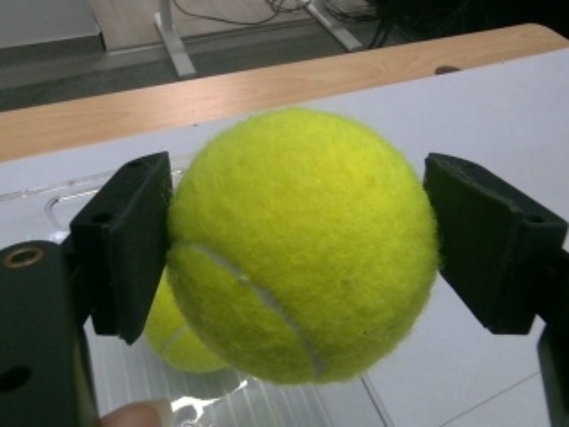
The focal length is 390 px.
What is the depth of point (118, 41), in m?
1.690
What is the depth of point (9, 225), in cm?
22.6
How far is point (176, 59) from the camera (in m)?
1.577
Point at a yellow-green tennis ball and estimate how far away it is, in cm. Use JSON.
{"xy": [301, 255], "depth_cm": 8.1}
